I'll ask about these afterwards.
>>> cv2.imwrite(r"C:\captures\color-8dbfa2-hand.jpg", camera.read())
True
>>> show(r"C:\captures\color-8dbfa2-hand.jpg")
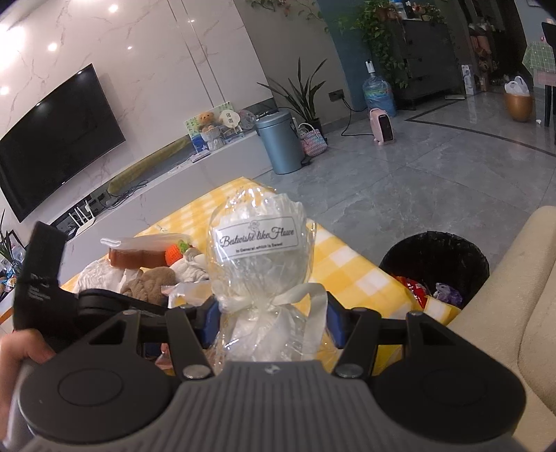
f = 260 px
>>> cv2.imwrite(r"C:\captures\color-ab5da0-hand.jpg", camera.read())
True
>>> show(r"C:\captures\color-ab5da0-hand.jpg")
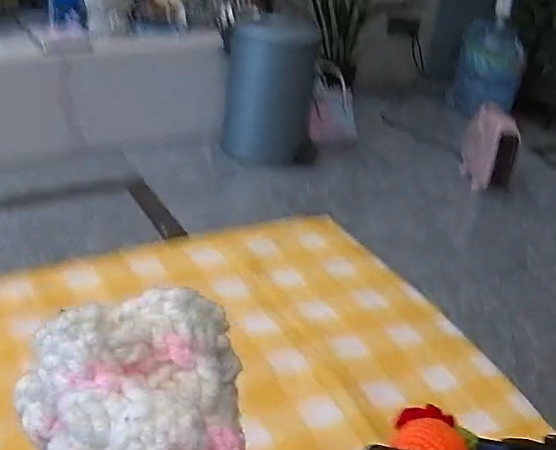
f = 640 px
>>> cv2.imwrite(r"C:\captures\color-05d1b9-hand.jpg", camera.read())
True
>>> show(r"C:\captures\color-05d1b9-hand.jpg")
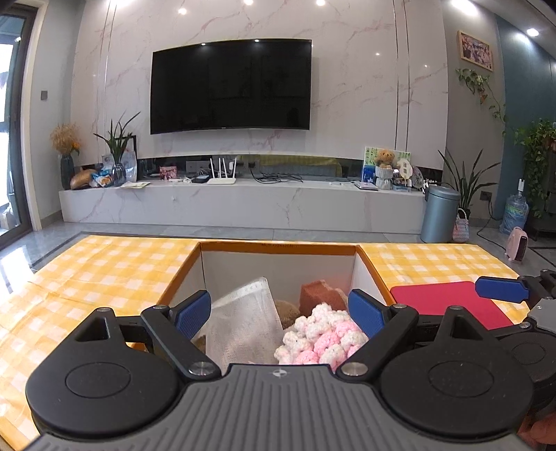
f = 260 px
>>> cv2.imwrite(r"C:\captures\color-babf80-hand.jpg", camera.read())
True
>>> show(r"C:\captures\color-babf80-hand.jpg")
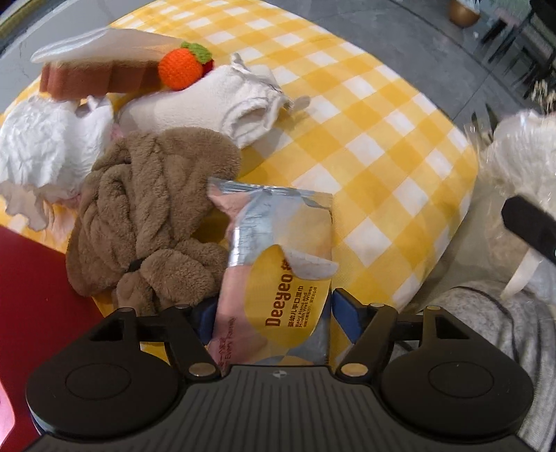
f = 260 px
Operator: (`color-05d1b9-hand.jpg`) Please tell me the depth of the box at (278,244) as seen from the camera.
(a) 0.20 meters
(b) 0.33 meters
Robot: (b)
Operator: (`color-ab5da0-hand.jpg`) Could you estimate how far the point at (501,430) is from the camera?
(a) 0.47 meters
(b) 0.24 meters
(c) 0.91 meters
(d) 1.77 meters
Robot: (a)
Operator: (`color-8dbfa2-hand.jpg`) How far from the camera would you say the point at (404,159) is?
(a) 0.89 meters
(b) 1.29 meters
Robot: (b)
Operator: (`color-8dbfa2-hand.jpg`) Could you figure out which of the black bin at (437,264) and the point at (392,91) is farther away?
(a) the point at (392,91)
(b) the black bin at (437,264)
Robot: (a)
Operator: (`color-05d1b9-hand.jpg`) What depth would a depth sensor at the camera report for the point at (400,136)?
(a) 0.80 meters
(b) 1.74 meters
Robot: (b)
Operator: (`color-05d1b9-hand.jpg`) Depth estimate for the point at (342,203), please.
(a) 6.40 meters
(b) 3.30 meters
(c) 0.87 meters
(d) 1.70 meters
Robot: (d)
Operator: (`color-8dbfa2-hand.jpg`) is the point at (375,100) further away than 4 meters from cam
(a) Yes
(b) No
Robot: (b)
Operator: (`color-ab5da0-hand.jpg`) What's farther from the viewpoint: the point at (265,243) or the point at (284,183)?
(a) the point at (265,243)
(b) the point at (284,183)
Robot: (b)
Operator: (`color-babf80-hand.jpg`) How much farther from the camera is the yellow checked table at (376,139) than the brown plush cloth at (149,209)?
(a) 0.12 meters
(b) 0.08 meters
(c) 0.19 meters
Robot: (b)
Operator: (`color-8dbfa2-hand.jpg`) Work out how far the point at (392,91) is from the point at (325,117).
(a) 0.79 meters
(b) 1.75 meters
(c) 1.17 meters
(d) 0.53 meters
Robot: (a)
